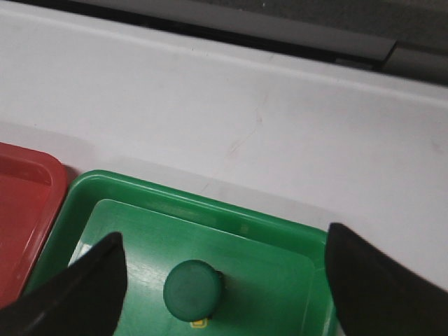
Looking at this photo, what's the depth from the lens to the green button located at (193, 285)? 0.226 m
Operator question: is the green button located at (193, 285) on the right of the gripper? no
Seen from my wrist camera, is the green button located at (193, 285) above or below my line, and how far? 0.085 m down
